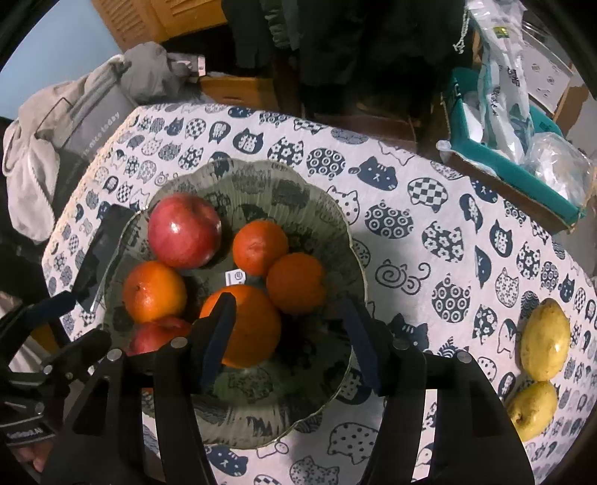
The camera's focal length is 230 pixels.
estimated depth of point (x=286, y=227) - 22.3 cm
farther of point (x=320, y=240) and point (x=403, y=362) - Point (x=320, y=240)
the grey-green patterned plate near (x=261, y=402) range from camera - 16.1 cm
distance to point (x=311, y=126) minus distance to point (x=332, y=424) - 10.6 cm
